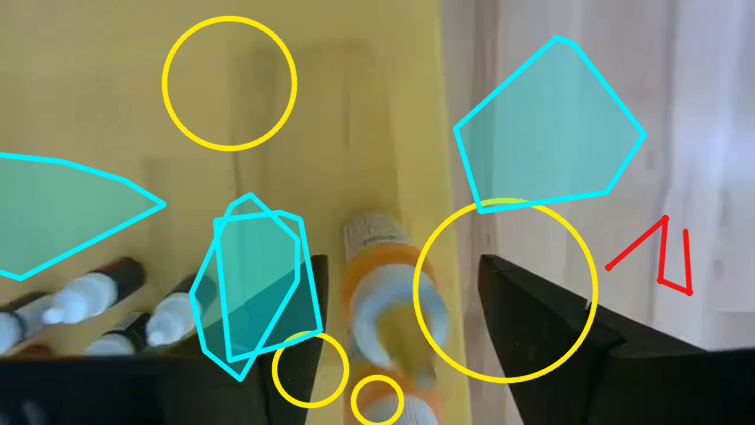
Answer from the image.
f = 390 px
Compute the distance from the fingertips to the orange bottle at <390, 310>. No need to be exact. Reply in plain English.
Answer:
About 0.01 m straight-line.
